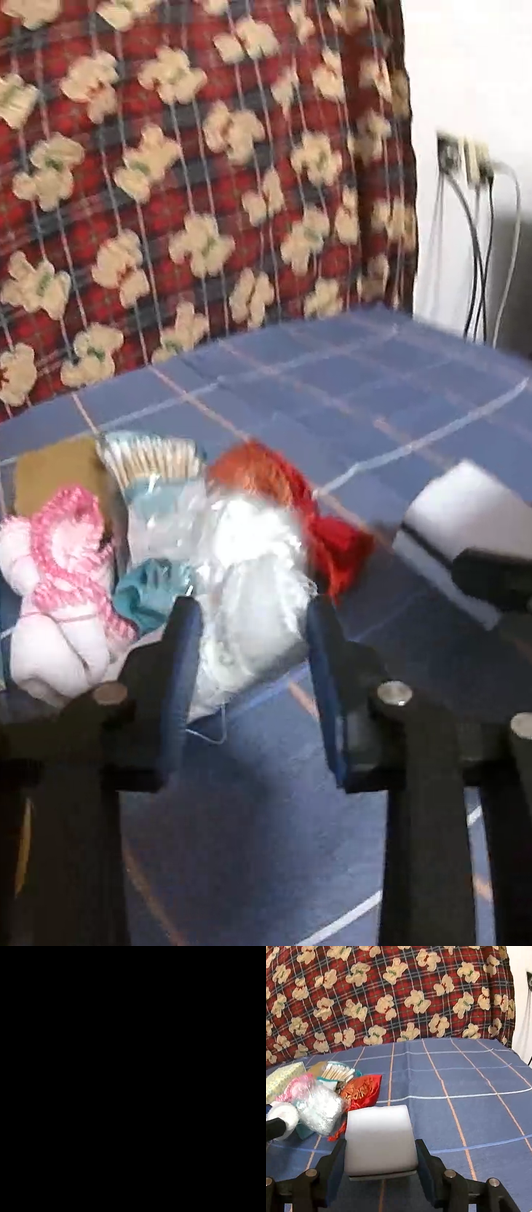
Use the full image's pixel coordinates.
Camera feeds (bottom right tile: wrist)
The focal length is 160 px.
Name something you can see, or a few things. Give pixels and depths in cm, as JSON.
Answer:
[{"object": "red embroidered pouch", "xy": [362, 1089], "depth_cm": 21.5}]

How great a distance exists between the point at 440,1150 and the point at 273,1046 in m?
0.62

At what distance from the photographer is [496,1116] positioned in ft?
0.59

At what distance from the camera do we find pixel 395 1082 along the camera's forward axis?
0.904 feet

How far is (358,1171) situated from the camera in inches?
3.60

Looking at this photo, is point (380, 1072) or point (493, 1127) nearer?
point (493, 1127)

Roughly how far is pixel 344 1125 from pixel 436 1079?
6.88 inches

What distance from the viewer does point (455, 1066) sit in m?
0.31

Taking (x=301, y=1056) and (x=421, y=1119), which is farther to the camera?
(x=301, y=1056)

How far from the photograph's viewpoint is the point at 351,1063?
0.38 meters

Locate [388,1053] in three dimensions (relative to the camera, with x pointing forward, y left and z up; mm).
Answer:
(409, 27, 67)

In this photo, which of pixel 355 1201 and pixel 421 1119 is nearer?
pixel 355 1201

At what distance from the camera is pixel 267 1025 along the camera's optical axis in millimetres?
393

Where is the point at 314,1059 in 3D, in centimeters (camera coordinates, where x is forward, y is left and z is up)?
(45.1, 26.9, 7.0)

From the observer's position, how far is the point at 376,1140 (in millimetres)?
108

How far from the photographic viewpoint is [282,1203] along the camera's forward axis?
4.5 cm

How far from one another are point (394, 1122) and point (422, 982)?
42.5cm

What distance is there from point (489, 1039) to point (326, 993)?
0.53m
